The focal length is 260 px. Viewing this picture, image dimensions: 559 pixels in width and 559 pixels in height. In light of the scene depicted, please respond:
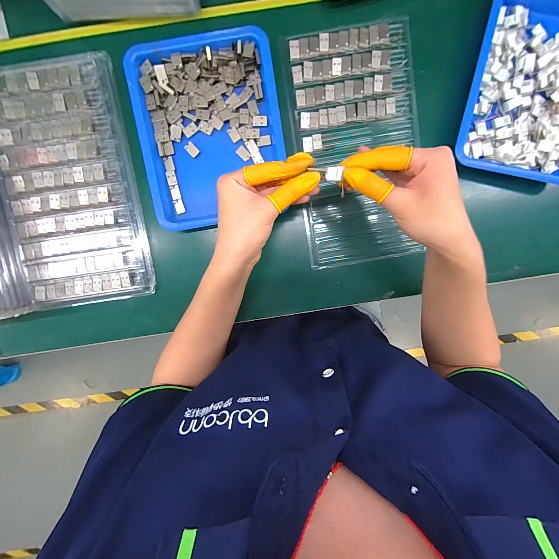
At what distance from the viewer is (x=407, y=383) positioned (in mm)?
223

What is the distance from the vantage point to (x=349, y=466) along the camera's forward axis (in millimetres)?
156

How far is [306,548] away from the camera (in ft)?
0.422

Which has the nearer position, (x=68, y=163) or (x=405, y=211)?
(x=405, y=211)

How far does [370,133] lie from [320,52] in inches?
4.55

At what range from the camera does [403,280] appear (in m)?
0.365

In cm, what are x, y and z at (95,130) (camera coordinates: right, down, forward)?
(-23.1, -18.7, 32.0)

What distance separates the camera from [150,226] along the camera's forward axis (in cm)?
35.5

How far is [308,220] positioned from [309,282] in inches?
3.34

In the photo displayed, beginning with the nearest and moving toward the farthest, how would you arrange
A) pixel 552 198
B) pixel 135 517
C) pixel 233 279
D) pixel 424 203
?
pixel 135 517, pixel 424 203, pixel 233 279, pixel 552 198

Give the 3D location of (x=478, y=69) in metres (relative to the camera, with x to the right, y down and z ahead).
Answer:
(0.241, -0.255, 0.309)

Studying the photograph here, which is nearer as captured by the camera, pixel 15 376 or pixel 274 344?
pixel 274 344

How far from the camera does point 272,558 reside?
0.117m

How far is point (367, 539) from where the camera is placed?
130 millimetres

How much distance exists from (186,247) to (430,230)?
0.327 meters

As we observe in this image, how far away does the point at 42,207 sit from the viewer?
329mm

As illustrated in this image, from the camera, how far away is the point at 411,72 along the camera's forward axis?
32.4 cm

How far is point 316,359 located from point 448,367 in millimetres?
205

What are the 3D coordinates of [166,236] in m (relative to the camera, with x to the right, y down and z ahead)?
(-0.164, -0.063, 0.371)

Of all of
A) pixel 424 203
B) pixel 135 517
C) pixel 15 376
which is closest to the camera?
pixel 135 517

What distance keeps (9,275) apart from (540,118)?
28.03 inches

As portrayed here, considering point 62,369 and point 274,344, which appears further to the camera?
point 62,369

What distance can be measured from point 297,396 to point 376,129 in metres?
0.335
